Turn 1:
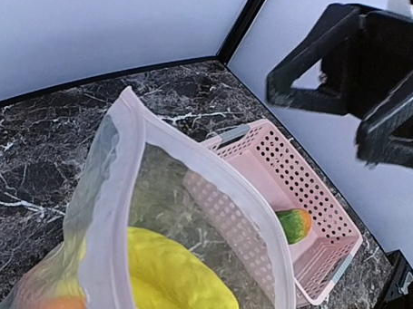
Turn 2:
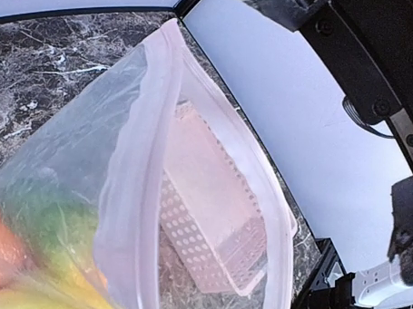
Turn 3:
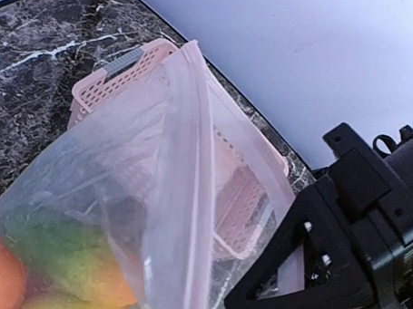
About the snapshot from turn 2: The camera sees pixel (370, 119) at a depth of 0.119 m.
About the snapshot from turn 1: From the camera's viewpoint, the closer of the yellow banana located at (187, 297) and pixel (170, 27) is the yellow banana located at (187, 297).
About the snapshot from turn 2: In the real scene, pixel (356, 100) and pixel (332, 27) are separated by 0.032 m, point to point.
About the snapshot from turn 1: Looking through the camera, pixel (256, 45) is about 0.827 m away.
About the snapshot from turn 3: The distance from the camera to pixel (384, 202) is 0.103 m.
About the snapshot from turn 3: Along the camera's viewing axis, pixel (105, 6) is 0.557 m out.
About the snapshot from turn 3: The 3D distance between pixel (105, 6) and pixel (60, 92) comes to 0.256 m.
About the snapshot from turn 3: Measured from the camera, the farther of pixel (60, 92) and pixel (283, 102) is pixel (283, 102).
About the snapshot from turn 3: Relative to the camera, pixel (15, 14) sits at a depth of 0.424 m.
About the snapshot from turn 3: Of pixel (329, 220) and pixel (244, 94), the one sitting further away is pixel (244, 94).
